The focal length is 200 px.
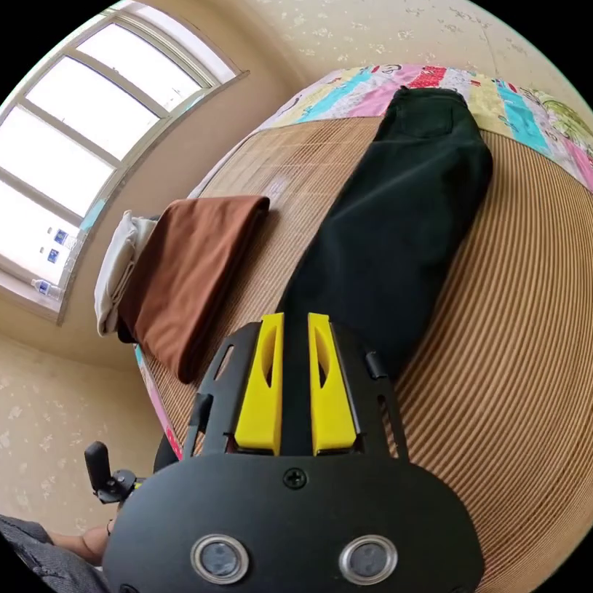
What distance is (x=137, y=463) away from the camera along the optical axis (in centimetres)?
77.4

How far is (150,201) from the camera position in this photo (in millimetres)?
1118

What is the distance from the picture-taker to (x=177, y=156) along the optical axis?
1106 mm

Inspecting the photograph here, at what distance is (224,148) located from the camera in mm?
1271

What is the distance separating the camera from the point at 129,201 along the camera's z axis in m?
1.030

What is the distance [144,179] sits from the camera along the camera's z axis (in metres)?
1.034
